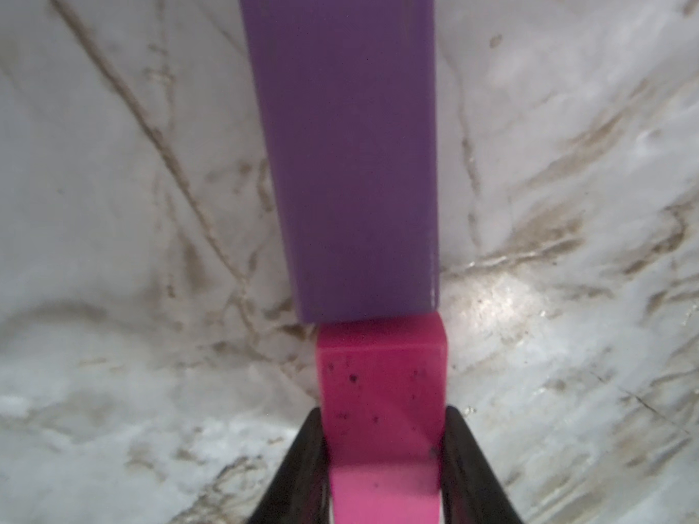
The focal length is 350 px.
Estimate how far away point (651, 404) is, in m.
0.103
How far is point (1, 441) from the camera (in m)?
0.095
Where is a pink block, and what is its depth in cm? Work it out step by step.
Pixel: (380, 359)
Edges: (323, 418), (444, 418)
Size in the image = 444 − 323 = 121 px
Actual size ≈ 2.8 cm
Depth = focal length × actual size ÷ size in the image = 350 × 2.8 ÷ 121 = 8.1 cm
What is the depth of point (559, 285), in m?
0.087
